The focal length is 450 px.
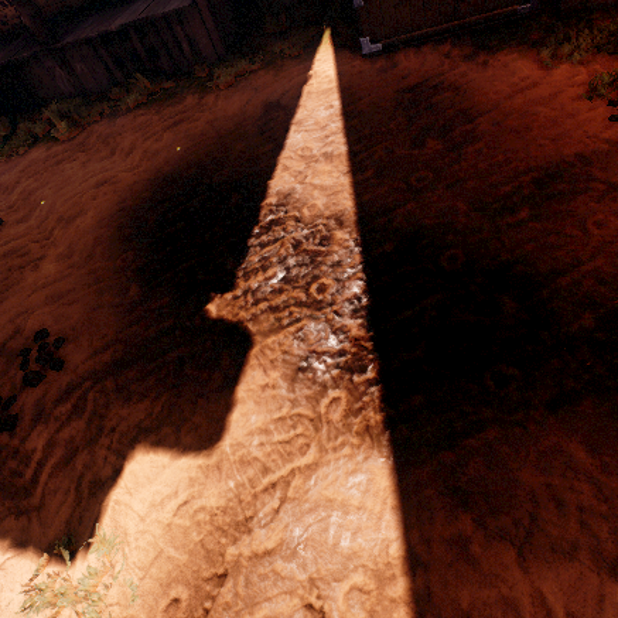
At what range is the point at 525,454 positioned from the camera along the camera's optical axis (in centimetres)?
253

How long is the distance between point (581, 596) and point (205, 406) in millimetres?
2218

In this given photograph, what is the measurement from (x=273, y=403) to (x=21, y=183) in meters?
5.77

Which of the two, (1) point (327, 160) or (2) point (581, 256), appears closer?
(2) point (581, 256)

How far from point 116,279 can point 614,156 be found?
4394 mm

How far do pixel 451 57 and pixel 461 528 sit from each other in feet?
16.1

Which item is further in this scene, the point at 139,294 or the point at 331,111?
the point at 331,111

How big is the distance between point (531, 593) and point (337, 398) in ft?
4.26

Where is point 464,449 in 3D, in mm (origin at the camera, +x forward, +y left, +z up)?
(2604, -826, -740)

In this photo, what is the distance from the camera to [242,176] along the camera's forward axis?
4.82 m

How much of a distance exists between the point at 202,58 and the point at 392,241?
525cm

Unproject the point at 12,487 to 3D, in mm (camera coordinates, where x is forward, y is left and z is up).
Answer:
(3203, 2133, -1260)

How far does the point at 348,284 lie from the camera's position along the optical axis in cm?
351

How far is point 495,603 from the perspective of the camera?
7.24 ft

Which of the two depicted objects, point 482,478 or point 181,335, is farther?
point 181,335

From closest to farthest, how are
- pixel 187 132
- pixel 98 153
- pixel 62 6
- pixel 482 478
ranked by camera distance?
pixel 482 478, pixel 187 132, pixel 98 153, pixel 62 6

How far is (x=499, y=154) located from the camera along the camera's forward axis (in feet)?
12.8

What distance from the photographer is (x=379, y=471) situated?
2651 mm

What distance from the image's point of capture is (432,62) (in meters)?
5.14

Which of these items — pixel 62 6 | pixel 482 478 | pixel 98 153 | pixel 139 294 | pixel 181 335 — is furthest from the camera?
pixel 62 6

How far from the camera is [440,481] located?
8.40 feet

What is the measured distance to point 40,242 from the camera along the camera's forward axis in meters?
5.13

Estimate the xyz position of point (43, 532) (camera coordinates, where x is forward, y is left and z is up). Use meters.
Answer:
(2.94, 1.73, -1.43)
